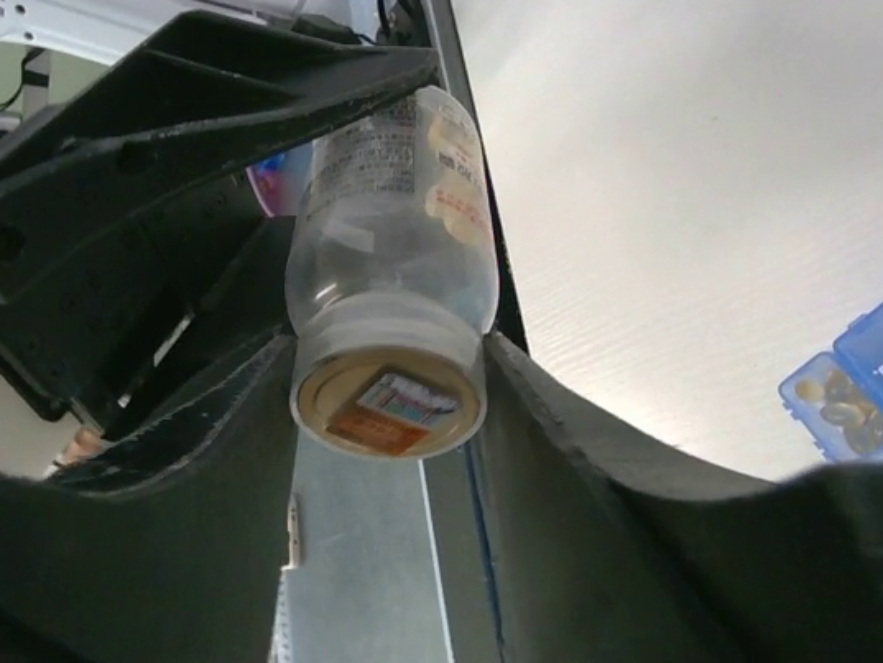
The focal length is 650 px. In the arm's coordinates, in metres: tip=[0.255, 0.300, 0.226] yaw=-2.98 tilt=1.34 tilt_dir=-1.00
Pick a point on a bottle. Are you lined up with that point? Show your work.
Bottle: pixel (392, 283)
Spot straight below the gripper: (820, 369)
Error right in the picture ≈ 0.019 m, ignoring height (the point only appears left of the landing spot because of the viewpoint)
Error up in the picture ≈ 0.010 m
Picture right, in the arm's axes = (cos(yaw), sin(yaw)) = (cos(-2.98), sin(-2.98)) = (-0.987, -0.161)
Picture up, in the arm's axes = (-sin(yaw), cos(yaw)) = (0.161, -0.987)
Move = error right × picture right + error up × picture up = 0.019 × (-0.987, -0.161) + 0.010 × (0.161, -0.987) = (-0.017, -0.013) m
New position = tip + move = (0.255, 0.300) + (-0.017, -0.013) = (0.238, 0.287) m
Length of the move = √((-0.017)² + (-0.013)²) = 0.021 m
Lined up (within 0.02 m)? 0.021 ≥ 0.02, so no
